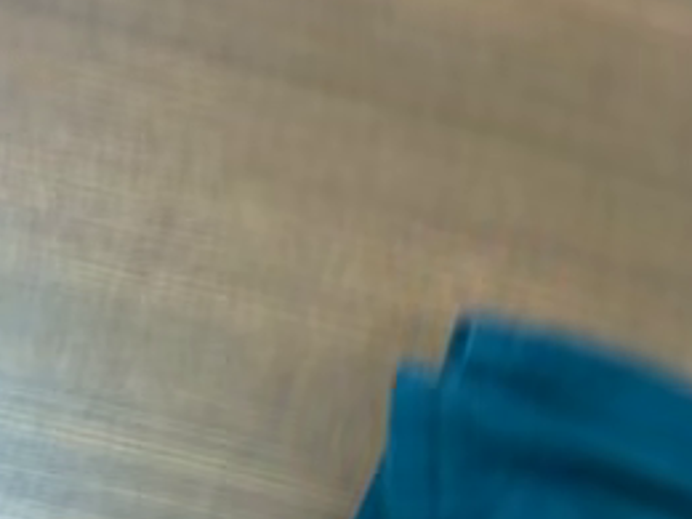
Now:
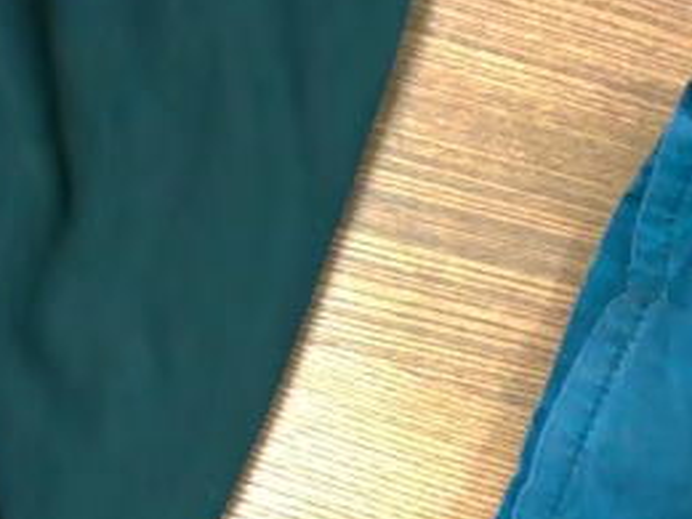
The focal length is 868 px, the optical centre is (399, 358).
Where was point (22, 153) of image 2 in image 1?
out of view
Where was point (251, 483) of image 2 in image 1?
out of view
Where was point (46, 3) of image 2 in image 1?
out of view
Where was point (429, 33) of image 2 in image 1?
out of view
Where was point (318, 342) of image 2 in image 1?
out of view
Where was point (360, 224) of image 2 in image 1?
out of view
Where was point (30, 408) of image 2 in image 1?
out of view
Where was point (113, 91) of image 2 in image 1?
out of view
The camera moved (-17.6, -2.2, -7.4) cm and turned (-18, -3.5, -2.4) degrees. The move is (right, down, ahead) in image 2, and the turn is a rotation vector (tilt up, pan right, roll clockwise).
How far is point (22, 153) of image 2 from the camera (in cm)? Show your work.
In image 1: out of view, so can't triangulate
Depth by eye ≈ 22.9 cm
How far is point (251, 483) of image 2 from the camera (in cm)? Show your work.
In image 1: out of view, so can't triangulate
Depth by eye ≈ 23.3 cm
